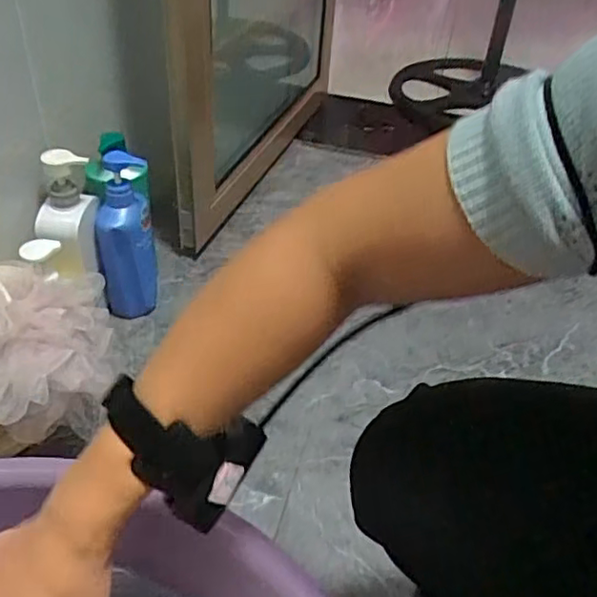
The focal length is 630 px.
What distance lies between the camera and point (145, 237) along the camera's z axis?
0.868m

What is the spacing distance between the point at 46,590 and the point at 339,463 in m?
0.485

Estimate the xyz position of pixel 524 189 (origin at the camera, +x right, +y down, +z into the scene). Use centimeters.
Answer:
(9.1, -4.4, 25.4)

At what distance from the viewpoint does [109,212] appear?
832 millimetres

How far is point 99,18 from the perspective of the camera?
0.645 m

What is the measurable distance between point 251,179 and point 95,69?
0.407m

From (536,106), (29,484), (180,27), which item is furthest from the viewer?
(180,27)

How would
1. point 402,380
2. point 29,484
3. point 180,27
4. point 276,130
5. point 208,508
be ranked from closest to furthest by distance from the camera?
1. point 208,508
2. point 29,484
3. point 180,27
4. point 402,380
5. point 276,130

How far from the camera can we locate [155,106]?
0.911m

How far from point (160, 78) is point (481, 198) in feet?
2.257

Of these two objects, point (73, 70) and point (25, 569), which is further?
point (73, 70)

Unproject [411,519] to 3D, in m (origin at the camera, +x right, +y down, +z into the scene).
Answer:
(0.077, 0.151, 0.430)

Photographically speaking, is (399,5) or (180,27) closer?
(180,27)

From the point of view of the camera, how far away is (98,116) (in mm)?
892

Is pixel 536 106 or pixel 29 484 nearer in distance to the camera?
pixel 536 106

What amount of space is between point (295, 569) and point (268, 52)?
124.1 cm

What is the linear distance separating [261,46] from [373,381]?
86.9 centimetres

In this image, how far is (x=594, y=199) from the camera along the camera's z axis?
24.6 cm

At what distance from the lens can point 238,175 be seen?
1089 millimetres

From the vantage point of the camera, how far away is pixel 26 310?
60.7 centimetres

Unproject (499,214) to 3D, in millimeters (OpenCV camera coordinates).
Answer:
(84, -35, 265)

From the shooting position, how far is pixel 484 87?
153.9cm

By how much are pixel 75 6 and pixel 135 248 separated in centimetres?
34.2
